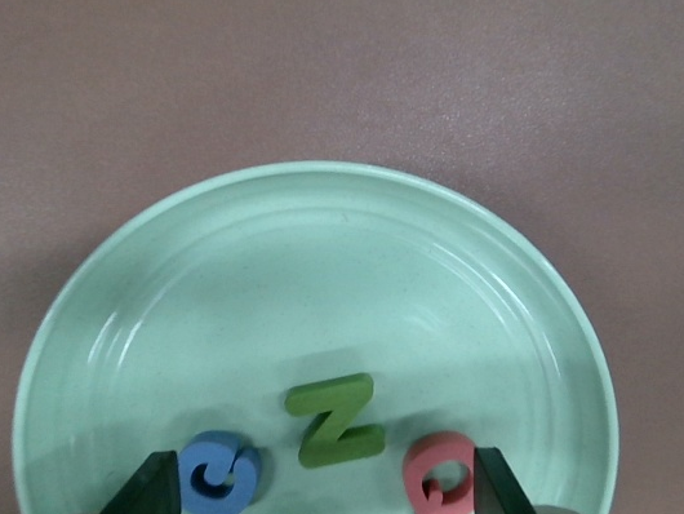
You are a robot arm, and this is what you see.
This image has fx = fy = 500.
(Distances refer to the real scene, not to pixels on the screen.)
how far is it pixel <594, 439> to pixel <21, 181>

Best guess: 21.6 cm.

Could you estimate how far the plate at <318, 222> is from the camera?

It's 17.1 cm away.

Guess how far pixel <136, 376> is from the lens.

I'd say 18.0 cm.

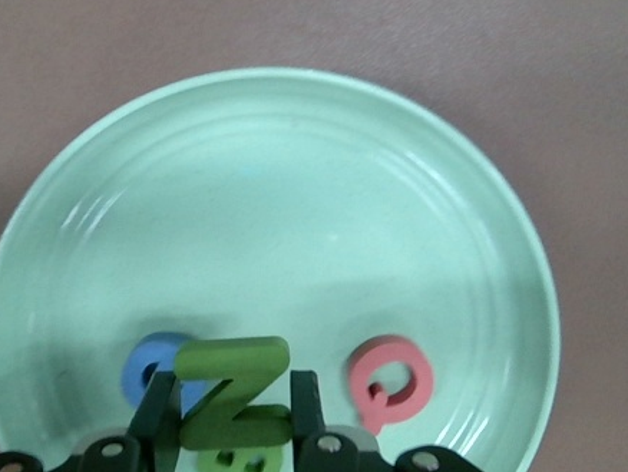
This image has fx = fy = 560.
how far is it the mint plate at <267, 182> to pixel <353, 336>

Best guess: 6.7 cm.

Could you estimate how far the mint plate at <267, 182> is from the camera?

It's 20.1 cm away.

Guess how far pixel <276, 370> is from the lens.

I'd say 15.2 cm.

